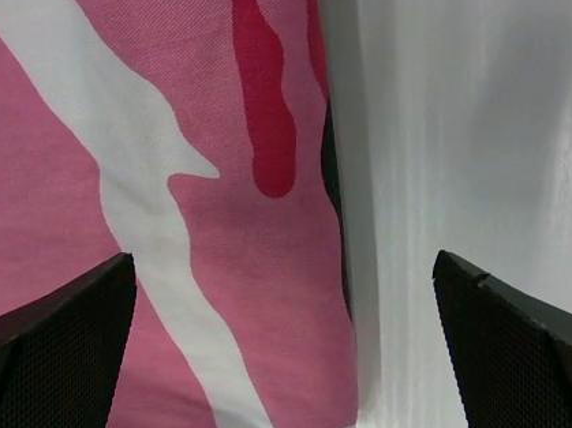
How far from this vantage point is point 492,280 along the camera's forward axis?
12.0 cm

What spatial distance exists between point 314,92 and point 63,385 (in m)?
0.10

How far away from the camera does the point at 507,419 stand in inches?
4.01

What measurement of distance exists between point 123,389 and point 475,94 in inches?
6.23

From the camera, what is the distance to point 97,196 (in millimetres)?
187

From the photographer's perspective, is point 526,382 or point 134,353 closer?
point 526,382

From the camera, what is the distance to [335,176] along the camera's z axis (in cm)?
17.4

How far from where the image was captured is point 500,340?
104 mm

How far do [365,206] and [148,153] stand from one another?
0.07 m

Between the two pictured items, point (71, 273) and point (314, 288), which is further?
point (71, 273)

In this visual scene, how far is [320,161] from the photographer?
6.36 inches

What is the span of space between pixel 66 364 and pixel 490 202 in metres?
0.13

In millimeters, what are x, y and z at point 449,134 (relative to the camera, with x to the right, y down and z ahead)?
(51, -25, 165)

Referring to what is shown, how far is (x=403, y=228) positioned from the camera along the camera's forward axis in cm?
18.1

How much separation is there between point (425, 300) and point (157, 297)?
9.4 centimetres

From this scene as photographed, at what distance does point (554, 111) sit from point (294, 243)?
8.7 cm

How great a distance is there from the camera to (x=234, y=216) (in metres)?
0.17

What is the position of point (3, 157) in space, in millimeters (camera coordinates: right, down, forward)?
(-101, -20, 189)

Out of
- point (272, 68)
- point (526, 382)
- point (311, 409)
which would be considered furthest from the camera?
point (311, 409)

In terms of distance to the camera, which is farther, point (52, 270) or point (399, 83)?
point (52, 270)

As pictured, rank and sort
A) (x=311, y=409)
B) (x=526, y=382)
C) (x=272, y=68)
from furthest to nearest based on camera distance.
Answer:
(x=311, y=409), (x=272, y=68), (x=526, y=382)

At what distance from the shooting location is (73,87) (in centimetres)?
17.4

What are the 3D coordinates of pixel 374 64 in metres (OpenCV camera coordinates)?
(0.027, -0.046, 0.163)
